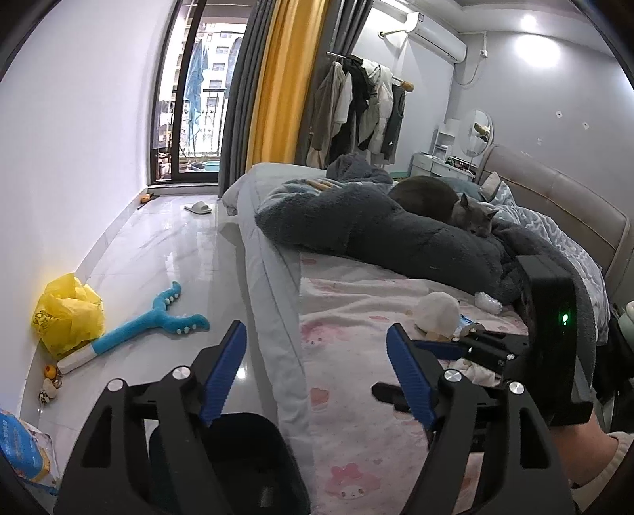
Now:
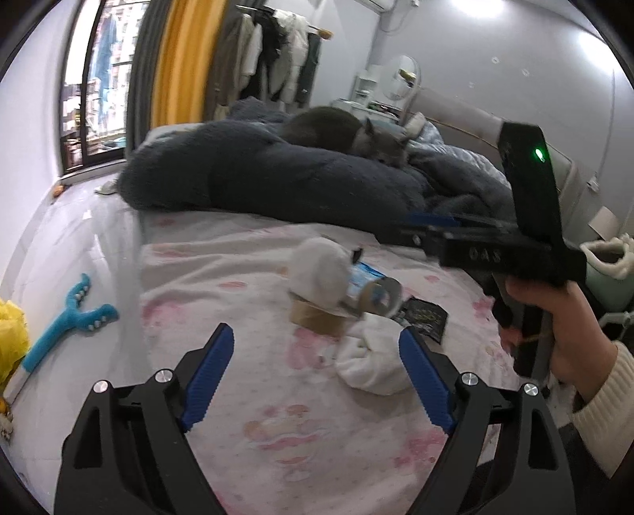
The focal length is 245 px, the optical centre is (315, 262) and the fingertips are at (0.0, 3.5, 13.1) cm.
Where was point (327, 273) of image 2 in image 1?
[446, 316]
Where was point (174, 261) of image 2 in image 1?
[332, 295]
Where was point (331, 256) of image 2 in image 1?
[451, 305]
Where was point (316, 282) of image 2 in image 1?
[439, 322]
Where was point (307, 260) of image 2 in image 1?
[434, 306]
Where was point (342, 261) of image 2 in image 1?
[457, 309]
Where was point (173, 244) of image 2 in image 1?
[326, 281]
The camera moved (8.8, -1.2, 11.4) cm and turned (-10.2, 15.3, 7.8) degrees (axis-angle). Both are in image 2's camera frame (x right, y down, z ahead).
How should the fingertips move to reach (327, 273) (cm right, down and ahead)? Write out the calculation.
Same point in image 1: (446, 316)
Lens distortion: too large to triangulate
Depth by eye ≈ 21.7 cm
Right of the camera = (x − centre x) × depth / focal length = (327 − 315) × 21.7 / 245 = 1.1 cm
Down from the camera = (y − centre y) × depth / focal length = (273 − 262) × 21.7 / 245 = 1.0 cm
Offset = (right, down, depth) − fingertips = (1.1, 1.0, 21.7) − (0.0, 3.5, 13.1) = (1.1, -2.5, 8.6) cm
If I closed now, would that point be between the fingertips? no
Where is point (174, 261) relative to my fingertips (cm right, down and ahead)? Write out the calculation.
Same point in image 1: (332, 295)
Lens distortion: too large to triangulate
Depth by eye ≈ 23.9 cm
Right of the camera ≈ -15.6 cm
Down from the camera ≈ -0.1 cm
Offset = (right, down, depth) − fingertips = (-15.6, -0.1, 23.9) − (0.0, 3.5, 13.1) = (-15.6, -3.6, 10.8) cm
If I closed now, would that point be between the fingertips? no
